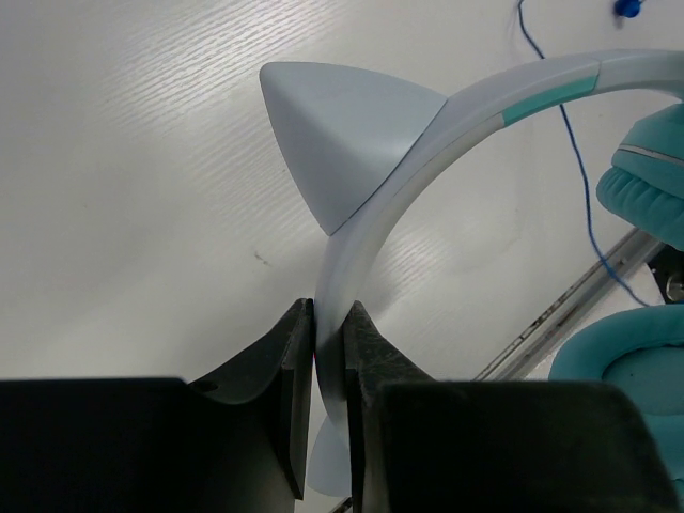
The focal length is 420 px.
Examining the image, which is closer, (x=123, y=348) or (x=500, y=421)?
(x=500, y=421)

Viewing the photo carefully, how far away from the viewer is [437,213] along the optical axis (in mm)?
319

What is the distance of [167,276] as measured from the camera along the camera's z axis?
0.841 feet

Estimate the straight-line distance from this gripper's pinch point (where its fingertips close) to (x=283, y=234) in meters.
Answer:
0.139

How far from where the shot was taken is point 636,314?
17.0 cm

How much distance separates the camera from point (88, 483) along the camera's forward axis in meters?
0.029

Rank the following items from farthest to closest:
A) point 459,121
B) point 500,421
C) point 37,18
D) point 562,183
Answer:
1. point 562,183
2. point 37,18
3. point 459,121
4. point 500,421

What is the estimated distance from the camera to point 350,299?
0.382 ft

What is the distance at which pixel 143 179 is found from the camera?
246 millimetres

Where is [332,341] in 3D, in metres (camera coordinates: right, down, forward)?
(-0.004, 0.023, 0.120)

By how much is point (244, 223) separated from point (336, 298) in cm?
17.0

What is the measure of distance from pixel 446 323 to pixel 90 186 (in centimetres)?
26.2

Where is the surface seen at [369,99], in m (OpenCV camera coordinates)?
(0.006, -0.041, 0.105)

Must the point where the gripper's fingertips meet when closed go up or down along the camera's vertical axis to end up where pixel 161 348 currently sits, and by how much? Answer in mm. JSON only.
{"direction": "down", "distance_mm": 38}

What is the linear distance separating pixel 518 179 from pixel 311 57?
191 millimetres

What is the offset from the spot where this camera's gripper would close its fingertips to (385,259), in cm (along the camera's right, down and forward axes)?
(3.5, -1.9, 15.8)

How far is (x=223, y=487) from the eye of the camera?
0.054 meters

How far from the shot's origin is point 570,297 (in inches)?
14.88

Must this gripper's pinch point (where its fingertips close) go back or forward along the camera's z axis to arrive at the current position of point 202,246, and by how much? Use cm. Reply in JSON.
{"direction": "forward", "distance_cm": 11.2}

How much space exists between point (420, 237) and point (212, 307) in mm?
158

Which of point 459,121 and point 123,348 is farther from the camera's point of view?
point 123,348

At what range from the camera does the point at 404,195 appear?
4.07 inches

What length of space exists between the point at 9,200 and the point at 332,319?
8.38 inches

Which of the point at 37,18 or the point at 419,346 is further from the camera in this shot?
the point at 419,346

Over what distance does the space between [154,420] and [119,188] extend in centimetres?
24.3

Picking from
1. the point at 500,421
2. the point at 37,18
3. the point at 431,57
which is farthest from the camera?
the point at 431,57

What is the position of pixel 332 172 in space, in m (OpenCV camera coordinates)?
(-0.003, -0.023, 0.106)
